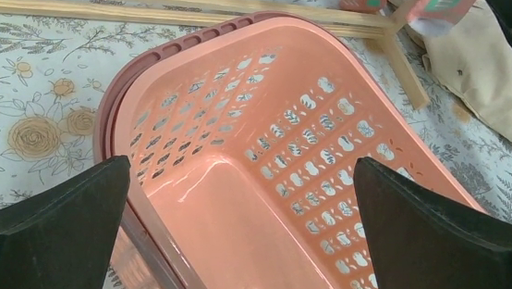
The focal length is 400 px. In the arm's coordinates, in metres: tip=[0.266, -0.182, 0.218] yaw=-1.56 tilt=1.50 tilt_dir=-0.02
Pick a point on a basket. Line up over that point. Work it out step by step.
Basket: at (245, 117)
Spot straight below the gripper: (131, 282)
Gap right in the picture ≈ 0.063 m
Gap up in the picture ≈ 0.127 m
Picture right, in the arm's axes = (cos(yaw), sin(yaw)) = (cos(-1.56), sin(-1.56)) = (0.011, -1.000)
Picture up, in the arm's axes = (-sin(yaw), cos(yaw)) = (1.000, 0.011)
Move = gap right · picture right + gap up · picture up = 0.063 · (0.011, -1.000) + 0.127 · (1.000, 0.011) = (0.128, -0.062) m
Target = tip + move = (0.266, -0.182) + (0.128, -0.062) = (0.394, -0.244) m
Distance to move = √(0.128² + (-0.062)²) = 0.142 m
Already lined up (within 0.02 m)? 0.142 ≥ 0.02, so no
